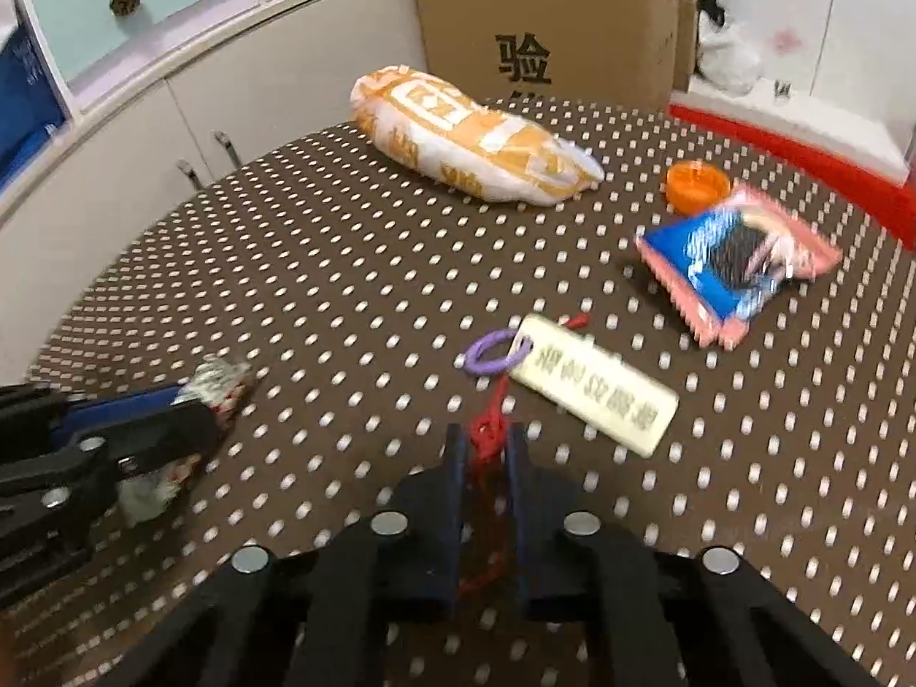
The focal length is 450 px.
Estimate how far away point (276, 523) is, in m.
0.121
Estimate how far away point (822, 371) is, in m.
0.128
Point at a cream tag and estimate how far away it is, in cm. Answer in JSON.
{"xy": [593, 386], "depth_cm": 13.0}
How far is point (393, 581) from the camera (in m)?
0.067
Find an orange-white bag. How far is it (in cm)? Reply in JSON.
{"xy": [468, 141], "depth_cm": 18.0}
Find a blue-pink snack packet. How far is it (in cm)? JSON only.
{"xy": [739, 258], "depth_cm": 14.4}
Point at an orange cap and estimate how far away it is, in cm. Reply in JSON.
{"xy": [698, 185], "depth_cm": 17.9}
